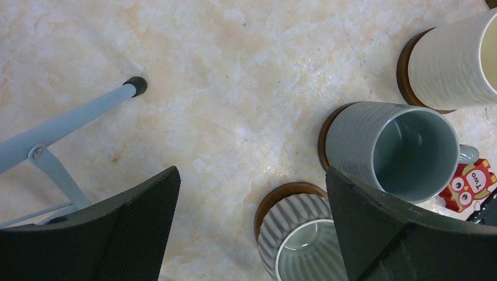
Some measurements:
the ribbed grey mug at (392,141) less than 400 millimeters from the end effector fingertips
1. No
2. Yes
2
